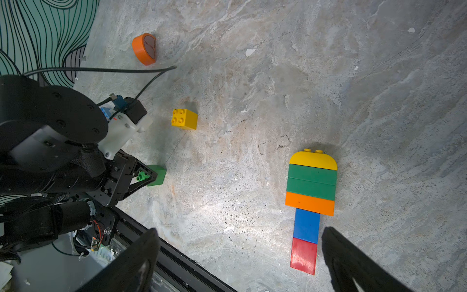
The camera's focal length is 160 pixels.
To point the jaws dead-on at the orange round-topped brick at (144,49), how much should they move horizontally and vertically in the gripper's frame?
0.224 m to the left and 0.102 m up should do it.

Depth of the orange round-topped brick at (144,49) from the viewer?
0.385 m.

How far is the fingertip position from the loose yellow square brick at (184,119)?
Roughly 0.265 m.

